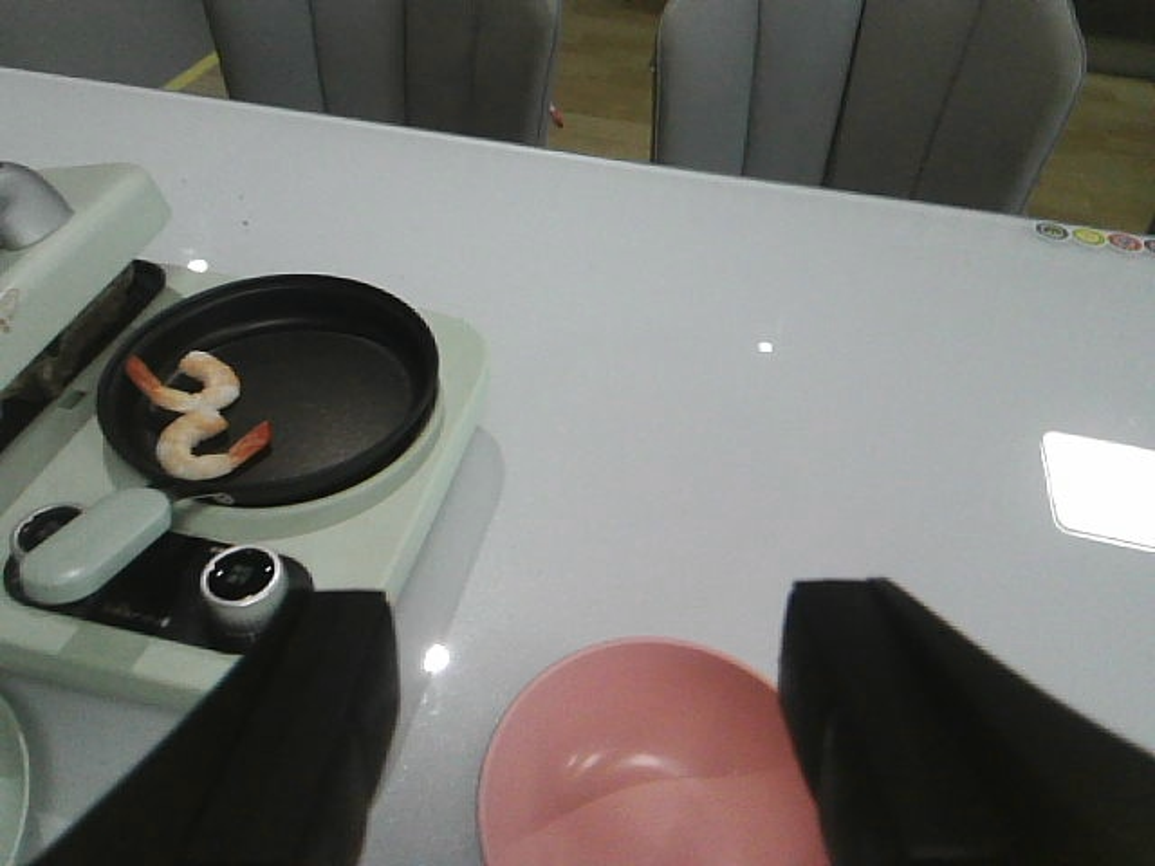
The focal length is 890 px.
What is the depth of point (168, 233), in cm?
67.9
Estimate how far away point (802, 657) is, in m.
0.101
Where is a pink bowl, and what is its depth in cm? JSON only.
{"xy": [643, 753], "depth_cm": 37.5}
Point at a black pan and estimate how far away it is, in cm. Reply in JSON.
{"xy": [331, 356], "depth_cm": 49.7}
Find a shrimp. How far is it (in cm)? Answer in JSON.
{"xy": [199, 424], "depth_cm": 43.9}
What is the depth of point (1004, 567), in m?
0.477
